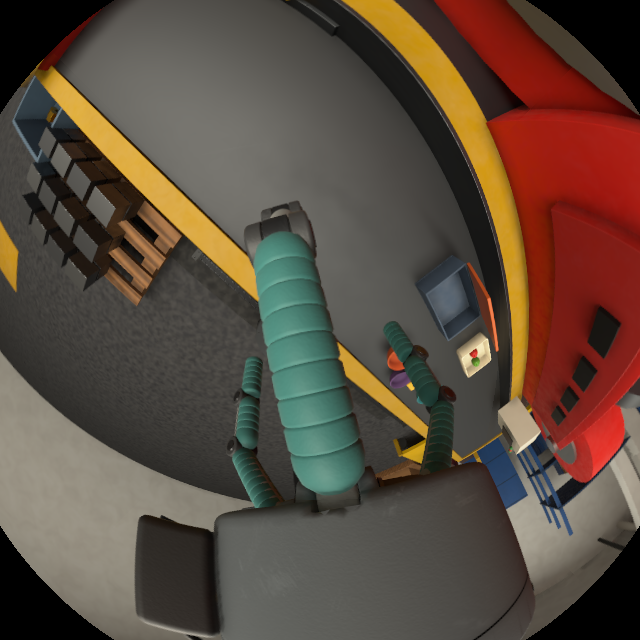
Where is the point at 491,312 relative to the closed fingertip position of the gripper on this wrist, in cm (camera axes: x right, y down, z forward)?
(35.8, -0.9, 20.4)

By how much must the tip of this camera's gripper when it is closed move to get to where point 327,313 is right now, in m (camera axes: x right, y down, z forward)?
(0.007, 0.005, -0.126)

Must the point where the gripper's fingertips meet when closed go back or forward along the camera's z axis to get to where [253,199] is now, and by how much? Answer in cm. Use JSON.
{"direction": "forward", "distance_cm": 21.0}

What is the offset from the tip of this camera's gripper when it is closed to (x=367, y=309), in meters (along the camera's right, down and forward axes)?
(0.123, -0.020, 0.385)

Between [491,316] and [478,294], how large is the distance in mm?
93

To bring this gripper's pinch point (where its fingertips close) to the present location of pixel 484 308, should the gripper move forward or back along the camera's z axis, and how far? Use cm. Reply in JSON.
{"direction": "forward", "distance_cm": 26.5}

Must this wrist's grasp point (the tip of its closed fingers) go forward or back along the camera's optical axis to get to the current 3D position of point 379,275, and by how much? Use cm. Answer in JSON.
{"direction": "forward", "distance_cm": 33.6}

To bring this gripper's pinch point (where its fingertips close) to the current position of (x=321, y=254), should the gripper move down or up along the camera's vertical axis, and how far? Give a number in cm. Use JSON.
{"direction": "up", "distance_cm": 13.1}

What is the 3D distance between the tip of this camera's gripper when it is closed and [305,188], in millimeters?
324

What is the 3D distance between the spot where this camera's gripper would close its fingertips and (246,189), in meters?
0.339

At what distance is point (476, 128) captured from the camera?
246mm

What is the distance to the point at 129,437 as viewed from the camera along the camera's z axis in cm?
230.8

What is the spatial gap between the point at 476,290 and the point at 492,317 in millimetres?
106

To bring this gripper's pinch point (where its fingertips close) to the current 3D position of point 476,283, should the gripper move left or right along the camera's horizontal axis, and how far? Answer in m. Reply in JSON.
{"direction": "right", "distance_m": 0.354}

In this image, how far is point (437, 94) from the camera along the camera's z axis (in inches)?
8.43

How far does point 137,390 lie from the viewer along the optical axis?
1752 millimetres

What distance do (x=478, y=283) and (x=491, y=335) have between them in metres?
0.168

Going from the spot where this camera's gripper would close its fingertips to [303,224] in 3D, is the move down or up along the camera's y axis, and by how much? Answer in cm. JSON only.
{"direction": "up", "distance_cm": 1.8}

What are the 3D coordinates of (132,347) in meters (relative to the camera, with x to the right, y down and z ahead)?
(-1.576, 0.231, 1.468)

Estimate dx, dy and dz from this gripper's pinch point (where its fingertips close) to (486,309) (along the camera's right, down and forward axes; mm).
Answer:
(374, -17, 239)
